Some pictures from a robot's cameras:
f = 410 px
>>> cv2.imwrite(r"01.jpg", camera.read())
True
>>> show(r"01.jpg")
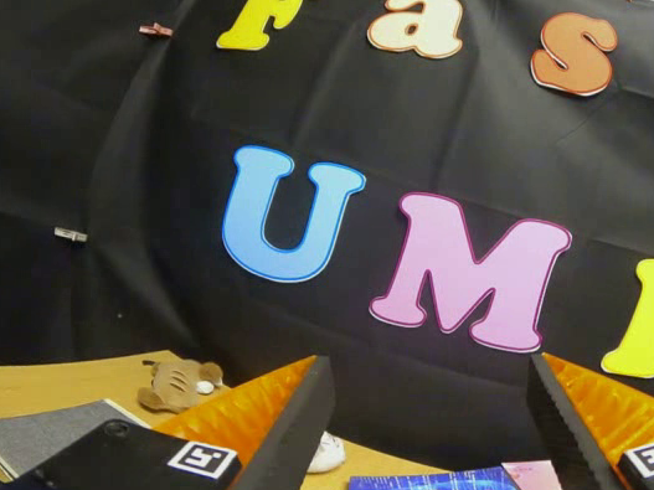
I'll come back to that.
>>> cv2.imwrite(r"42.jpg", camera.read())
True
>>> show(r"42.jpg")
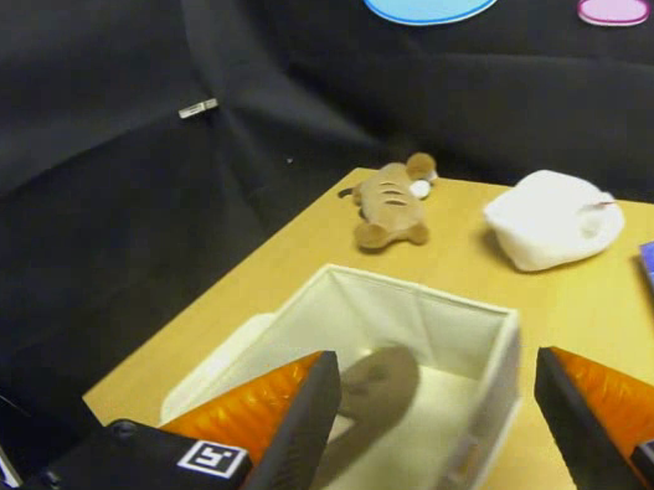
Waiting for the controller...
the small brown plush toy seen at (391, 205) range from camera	63 cm
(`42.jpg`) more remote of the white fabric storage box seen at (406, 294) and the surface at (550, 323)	The surface at (550, 323)
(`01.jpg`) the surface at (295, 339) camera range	90 cm
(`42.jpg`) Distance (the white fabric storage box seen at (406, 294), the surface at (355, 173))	63 cm
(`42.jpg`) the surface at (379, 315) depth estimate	39 cm
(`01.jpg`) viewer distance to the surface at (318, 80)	93 cm
